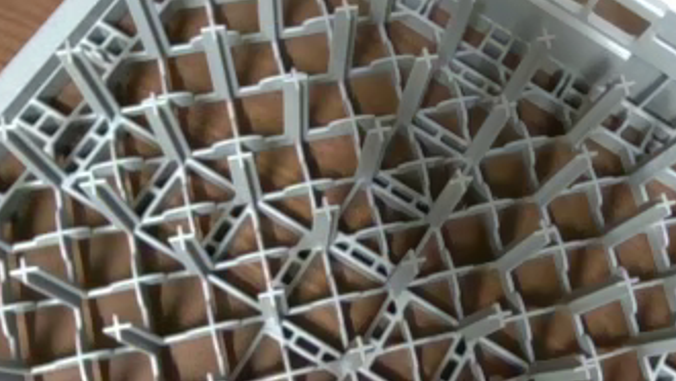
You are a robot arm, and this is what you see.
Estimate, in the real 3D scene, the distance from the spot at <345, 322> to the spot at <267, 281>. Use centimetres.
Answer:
5.5
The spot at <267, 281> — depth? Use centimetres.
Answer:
42.1
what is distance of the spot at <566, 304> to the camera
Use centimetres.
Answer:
42.3
